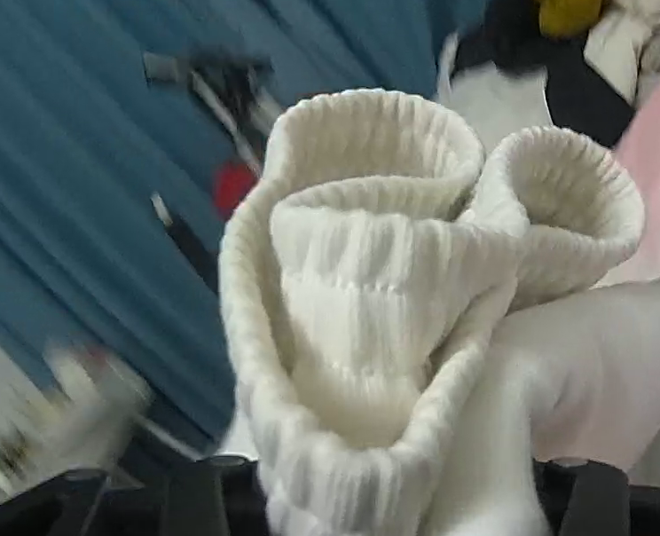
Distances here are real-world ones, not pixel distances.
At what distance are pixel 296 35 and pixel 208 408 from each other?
1153 mm

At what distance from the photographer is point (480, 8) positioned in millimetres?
1286

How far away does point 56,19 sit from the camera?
148.8 cm

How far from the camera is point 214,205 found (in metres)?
1.61

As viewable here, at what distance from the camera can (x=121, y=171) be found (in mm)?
1657

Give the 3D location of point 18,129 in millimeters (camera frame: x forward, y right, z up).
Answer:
(1657, -870, 381)

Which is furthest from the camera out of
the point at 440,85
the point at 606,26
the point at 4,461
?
the point at 4,461

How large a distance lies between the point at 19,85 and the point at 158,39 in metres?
0.45

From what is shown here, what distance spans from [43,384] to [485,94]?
1749 millimetres

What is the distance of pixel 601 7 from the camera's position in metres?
0.88

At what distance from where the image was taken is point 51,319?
197.0cm

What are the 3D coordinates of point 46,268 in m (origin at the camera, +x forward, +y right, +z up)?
(1.871, -0.861, 0.001)

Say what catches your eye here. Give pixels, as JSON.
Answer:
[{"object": "ribbed cuffs", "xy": [381, 275]}]

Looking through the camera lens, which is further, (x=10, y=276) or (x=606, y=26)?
(x=10, y=276)

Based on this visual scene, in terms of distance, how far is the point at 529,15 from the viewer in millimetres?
1046

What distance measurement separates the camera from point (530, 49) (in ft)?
3.40

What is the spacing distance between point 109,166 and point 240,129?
51.8 cm

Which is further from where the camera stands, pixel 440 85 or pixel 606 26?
pixel 440 85
